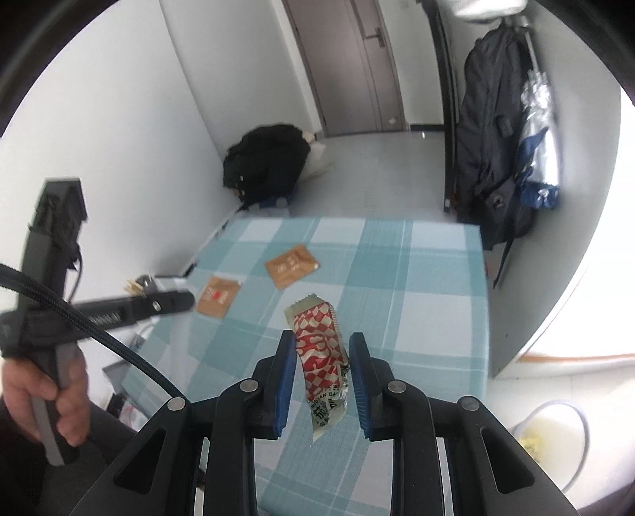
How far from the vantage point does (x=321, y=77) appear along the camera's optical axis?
5.866ft

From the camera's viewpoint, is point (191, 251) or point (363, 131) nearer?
point (191, 251)

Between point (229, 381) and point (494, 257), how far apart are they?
775mm

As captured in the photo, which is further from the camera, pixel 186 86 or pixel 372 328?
pixel 186 86

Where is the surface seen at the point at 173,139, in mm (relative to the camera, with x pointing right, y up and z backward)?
(-710, 642, -859)

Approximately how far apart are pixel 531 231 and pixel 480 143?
21.2 cm

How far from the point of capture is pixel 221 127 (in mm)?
1138

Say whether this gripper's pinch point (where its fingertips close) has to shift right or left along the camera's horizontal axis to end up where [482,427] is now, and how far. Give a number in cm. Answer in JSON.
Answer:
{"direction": "right", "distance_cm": 4.8}

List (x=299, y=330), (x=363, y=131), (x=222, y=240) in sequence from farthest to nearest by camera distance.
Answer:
(x=363, y=131), (x=222, y=240), (x=299, y=330)

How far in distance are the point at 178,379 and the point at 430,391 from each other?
0.288m

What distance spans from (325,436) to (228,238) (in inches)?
14.92

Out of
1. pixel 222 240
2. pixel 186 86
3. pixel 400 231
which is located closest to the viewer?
pixel 400 231

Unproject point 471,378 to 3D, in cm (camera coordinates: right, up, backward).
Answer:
(13.1, -9.1, -17.5)

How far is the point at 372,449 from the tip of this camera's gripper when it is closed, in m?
0.117

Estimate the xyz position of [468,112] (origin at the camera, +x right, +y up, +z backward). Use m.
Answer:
(0.236, 0.268, -0.281)

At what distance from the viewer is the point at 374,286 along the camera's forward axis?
0.278m

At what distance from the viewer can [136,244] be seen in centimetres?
79.9

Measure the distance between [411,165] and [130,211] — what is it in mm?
1586

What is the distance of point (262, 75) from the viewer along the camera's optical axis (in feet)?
4.404

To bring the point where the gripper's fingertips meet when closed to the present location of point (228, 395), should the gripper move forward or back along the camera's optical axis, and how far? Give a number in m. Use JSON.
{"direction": "back", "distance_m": 0.058}

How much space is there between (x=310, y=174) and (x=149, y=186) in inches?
39.09

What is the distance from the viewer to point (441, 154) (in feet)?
4.758

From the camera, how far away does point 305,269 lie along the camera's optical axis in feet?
1.056

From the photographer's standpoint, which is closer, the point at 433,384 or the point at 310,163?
the point at 433,384

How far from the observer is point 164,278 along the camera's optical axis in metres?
0.870

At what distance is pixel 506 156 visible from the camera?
0.285 m

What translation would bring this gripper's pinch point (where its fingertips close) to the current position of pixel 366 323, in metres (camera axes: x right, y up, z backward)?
(0.043, -0.013, -0.120)
